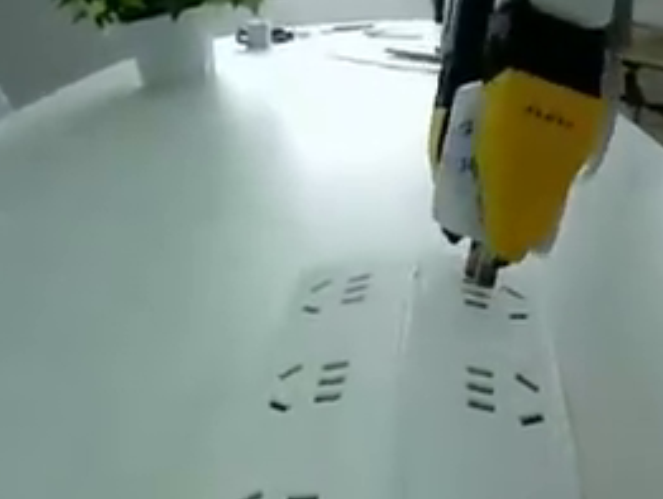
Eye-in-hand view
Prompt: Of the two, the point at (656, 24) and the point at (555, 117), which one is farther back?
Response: the point at (656, 24)

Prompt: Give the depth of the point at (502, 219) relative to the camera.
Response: roughly 0.130 m

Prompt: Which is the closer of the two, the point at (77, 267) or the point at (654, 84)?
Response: the point at (77, 267)

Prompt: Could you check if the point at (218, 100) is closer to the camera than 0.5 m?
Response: nope

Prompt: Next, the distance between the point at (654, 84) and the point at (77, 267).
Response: roughly 2.312 m

